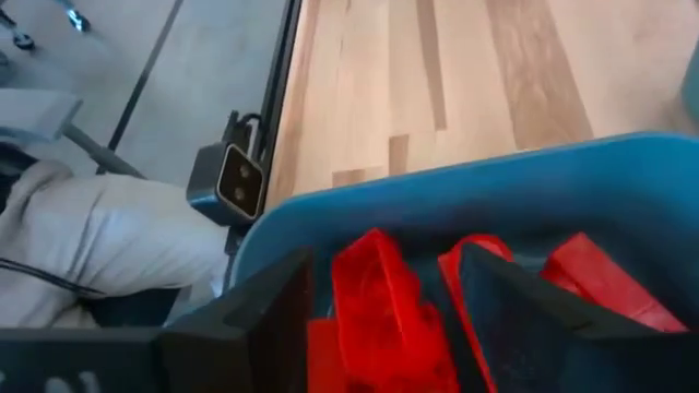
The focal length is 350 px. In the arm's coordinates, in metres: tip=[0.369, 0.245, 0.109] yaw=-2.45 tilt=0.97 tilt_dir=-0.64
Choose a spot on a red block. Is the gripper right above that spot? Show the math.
Red block: at (581, 269)
Going straight down, the gripper lands at: (437, 332)
Offset right in the image ≈ 0.068 m
Offset up in the image ≈ 0.011 m
Image right, in the arm's axes = (cos(yaw), sin(yaw)) = (cos(-2.45), sin(-2.45)) = (-0.770, -0.638)
Image up, in the arm's axes = (-sin(yaw), cos(yaw)) = (0.638, -0.770)
Move = offset right * image right + offset up * image up = 0.068 * (-0.770, -0.638) + 0.011 * (0.638, -0.770) = (-0.045, -0.052) m
Target = tip + move = (0.369, 0.245) + (-0.045, -0.052) = (0.324, 0.193) m
Distance to move = sqrt((-0.045)^2 + (-0.052)^2) = 0.069 m
Lined up (within 0.02 m)? 0.069 >= 0.02, so no
